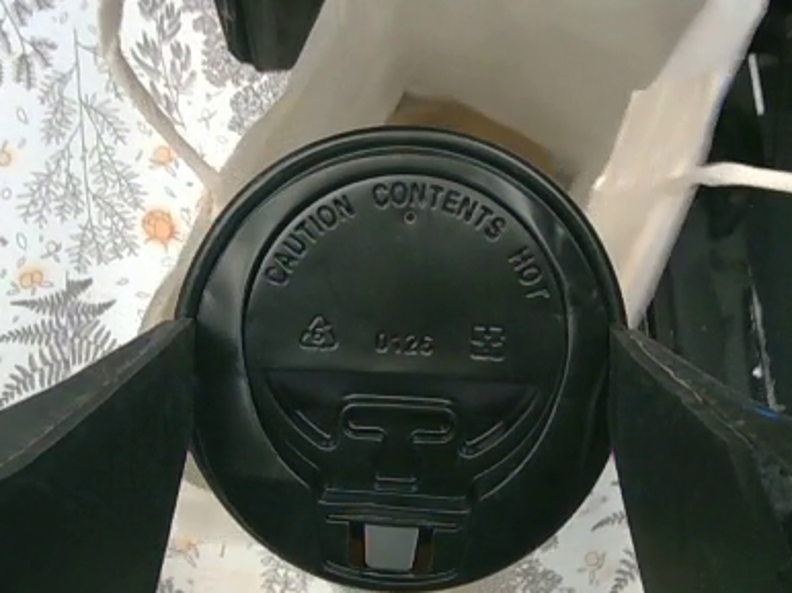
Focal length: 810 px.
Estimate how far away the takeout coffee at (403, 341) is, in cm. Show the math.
Actual size ≈ 8.2 cm
Opposite edges: (386, 131), (424, 591)
Size in pixels = √((424 - 386)² + (591 - 131)²) = 462 px
Distance from the camera = focal length · actual size / size in pixels = 810 · 8.2 / 462 = 14.4 cm
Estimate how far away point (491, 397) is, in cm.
14.1
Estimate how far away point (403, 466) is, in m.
0.142
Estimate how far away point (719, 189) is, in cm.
49.6
